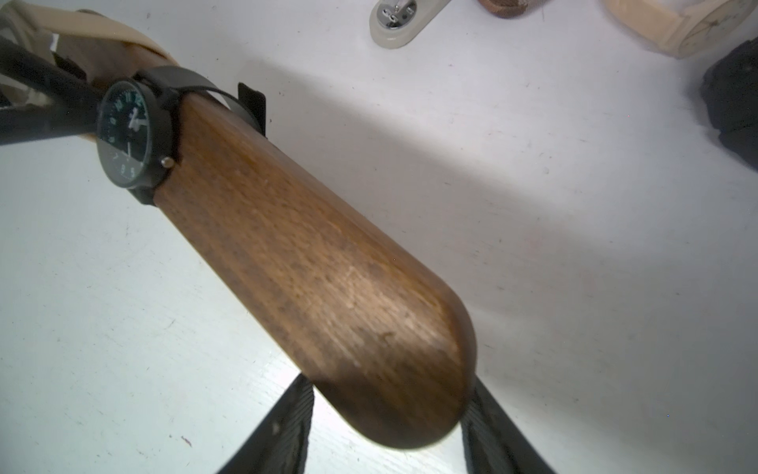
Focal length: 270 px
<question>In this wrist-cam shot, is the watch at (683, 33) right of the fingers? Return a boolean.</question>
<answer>true</answer>
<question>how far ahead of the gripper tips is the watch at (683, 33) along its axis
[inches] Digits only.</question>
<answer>4.1</answer>
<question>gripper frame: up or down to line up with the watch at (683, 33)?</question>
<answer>up</answer>
